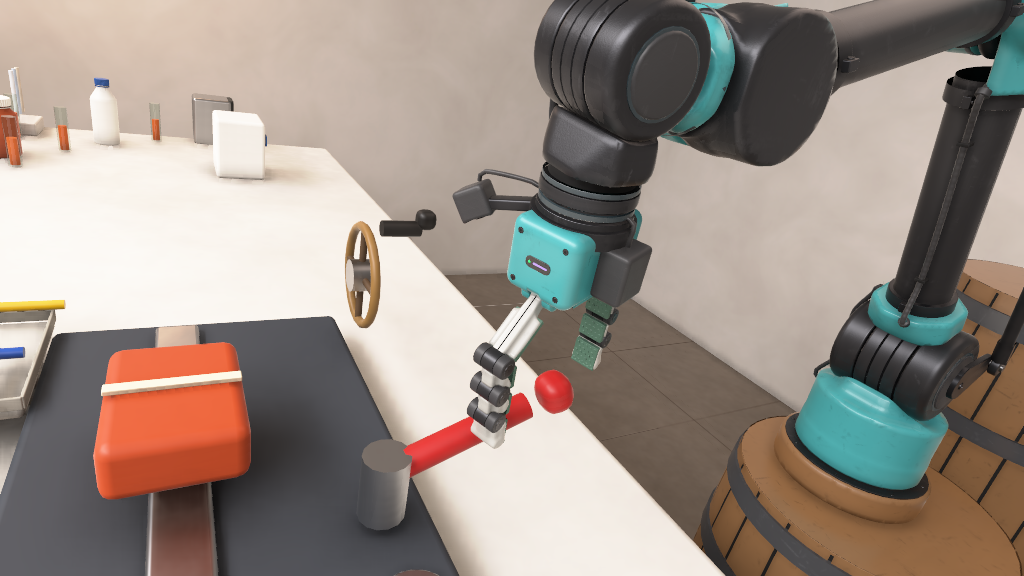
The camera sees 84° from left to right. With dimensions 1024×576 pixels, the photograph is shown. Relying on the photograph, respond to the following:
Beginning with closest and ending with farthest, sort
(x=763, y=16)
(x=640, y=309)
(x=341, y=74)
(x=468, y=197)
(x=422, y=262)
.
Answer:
(x=763, y=16)
(x=468, y=197)
(x=422, y=262)
(x=341, y=74)
(x=640, y=309)

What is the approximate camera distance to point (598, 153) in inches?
12.47

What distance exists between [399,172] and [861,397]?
2.44m

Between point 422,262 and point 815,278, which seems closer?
point 422,262

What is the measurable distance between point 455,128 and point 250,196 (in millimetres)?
1820

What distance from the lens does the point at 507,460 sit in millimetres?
577

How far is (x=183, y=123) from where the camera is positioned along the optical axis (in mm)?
2338

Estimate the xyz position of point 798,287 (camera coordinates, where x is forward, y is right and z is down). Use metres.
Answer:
(2.474, 1.239, -0.002)

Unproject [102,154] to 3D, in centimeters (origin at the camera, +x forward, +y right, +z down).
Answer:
(129.4, -92.7, -30.2)

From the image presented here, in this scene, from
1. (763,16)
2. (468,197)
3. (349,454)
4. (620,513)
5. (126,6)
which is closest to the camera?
(763,16)

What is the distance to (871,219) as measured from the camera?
2200 mm

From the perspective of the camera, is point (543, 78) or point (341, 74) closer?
point (543, 78)

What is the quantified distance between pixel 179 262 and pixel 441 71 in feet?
7.02

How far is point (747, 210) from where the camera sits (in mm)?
2681

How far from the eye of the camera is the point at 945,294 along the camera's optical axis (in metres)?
0.68

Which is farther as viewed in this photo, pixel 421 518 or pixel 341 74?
pixel 341 74

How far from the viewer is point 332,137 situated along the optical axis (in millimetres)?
2635

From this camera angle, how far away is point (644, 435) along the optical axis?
7.021 ft

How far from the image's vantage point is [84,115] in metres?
2.18

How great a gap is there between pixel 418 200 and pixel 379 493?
266.4cm

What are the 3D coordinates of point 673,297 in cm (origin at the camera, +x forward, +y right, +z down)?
(311.0, 87.8, 5.2)

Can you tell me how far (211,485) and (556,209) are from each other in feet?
1.10

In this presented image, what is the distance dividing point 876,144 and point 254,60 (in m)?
2.49
